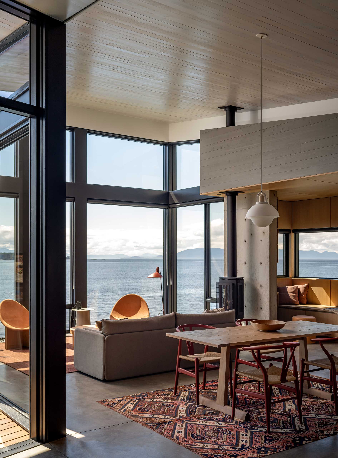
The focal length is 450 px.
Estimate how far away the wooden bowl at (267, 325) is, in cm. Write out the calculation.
Edges: (250, 324), (285, 324)
True span ≈ 36.5 cm
Apparent span = 285 − 250 = 35 px
Distance from the camera = focal length × true span ÷ apparent span = 450 × 36.5 ÷ 35 = 469.3 cm
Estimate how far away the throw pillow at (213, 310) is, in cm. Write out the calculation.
Edges: (203, 311), (224, 309)
True span ≈ 32.2 cm
Apparent span = √((224 − 203)² + (311 − 309)²) = 21 px
Distance from the camera = focal length × true span ÷ apparent span = 450 × 32.2 ÷ 21 = 690.0 cm
